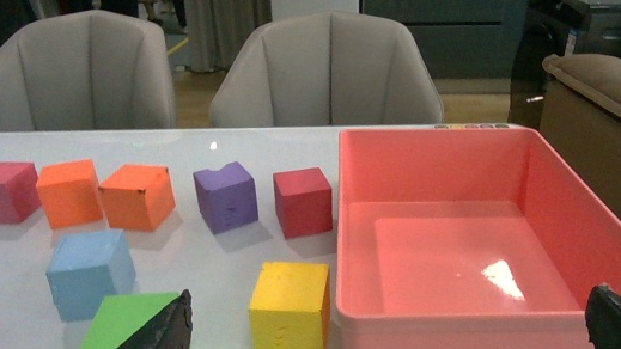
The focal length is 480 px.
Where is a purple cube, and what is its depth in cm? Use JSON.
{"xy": [225, 190], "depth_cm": 56.1}
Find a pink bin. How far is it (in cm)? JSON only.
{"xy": [478, 244], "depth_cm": 55.7}
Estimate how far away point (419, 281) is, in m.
0.503
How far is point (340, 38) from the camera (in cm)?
108.6
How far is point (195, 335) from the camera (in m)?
0.444
